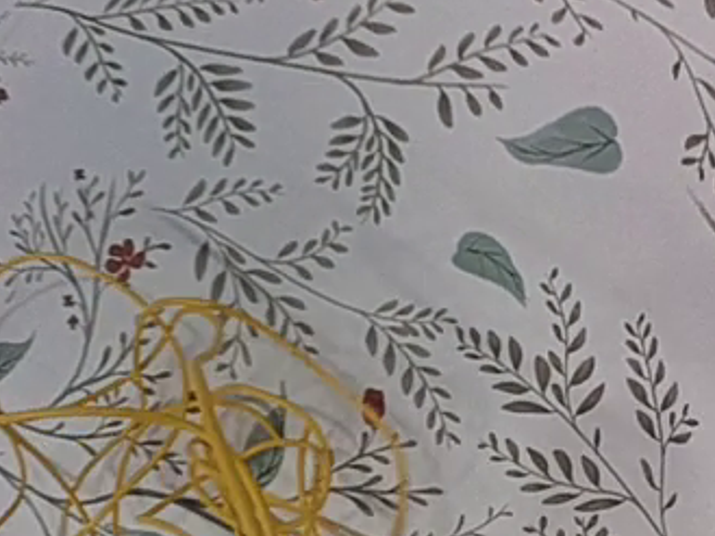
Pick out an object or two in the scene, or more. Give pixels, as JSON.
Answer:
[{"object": "yellow cables", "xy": [151, 445]}]

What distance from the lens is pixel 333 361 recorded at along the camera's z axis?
197 mm

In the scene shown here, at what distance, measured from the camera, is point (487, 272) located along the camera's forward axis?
7.55 inches

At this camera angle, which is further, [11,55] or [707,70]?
[11,55]

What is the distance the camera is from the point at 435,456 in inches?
7.45

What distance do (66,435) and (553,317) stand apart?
146 mm

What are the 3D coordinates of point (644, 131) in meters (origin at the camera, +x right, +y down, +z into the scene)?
(0.077, -0.036, 0.187)

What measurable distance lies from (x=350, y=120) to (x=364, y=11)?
3.3 centimetres

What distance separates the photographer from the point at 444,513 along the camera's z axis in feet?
0.614

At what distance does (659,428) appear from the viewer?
0.178 m

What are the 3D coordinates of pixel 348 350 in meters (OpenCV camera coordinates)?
(-0.002, 0.022, 0.197)

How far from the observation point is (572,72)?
19.2 centimetres

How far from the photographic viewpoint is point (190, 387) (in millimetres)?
203

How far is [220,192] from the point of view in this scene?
209mm

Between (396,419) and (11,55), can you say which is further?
(11,55)

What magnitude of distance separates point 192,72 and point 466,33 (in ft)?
0.271

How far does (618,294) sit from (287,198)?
9.3 cm

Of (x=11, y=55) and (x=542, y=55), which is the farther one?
(x=11, y=55)
